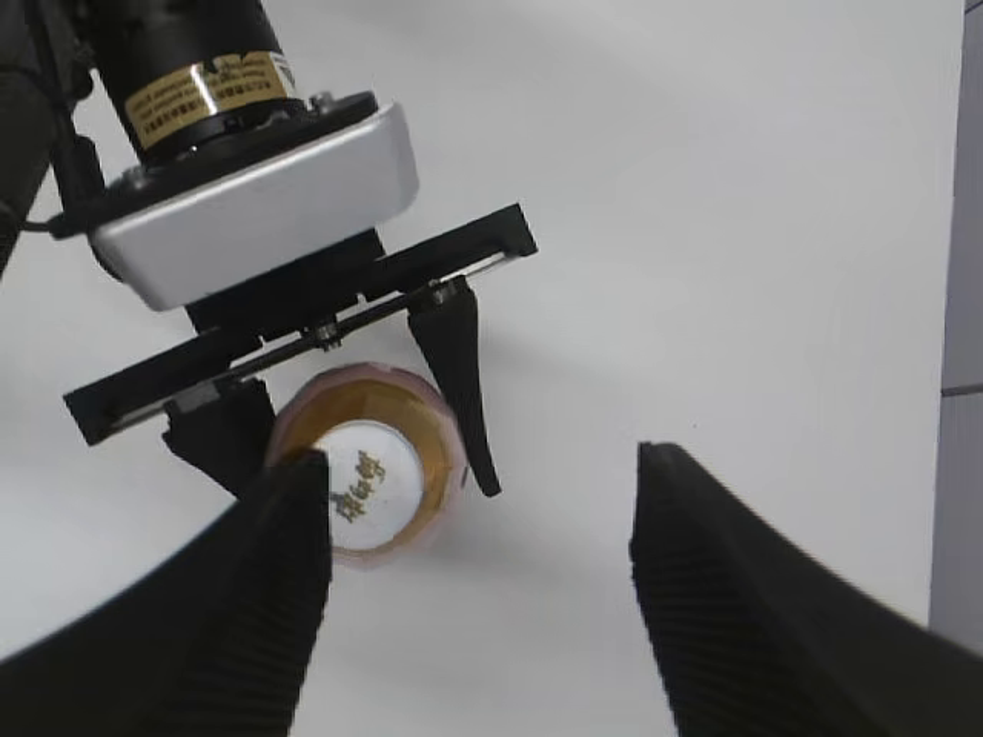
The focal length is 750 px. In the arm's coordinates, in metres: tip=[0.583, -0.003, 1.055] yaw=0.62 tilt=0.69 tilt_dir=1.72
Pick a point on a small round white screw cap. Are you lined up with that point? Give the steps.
Small round white screw cap: at (369, 489)
Spot straight below the gripper: (393, 492)
Offset right in the picture ≈ -0.005 m
Offset up in the picture ≈ 0.001 m
Picture right, in the arm's axes = (cos(yaw), sin(yaw)) = (cos(0.62), sin(0.62)) = (0.814, 0.581)
Picture up, in the arm's axes = (-sin(yaw), cos(yaw)) = (-0.581, 0.814)
Move = offset right × picture right + offset up × picture up = -0.005 × (0.814, 0.581) + 0.001 × (-0.581, 0.814) = (-0.005, -0.002) m
New position = tip + move = (0.583, -0.003) + (-0.005, -0.002) = (0.578, -0.005) m
Distance to move = √((-0.005)² + (-0.002)²) = 0.005 m
Lined up (within 0.02 m)? 0.005 < 0.02, so yes
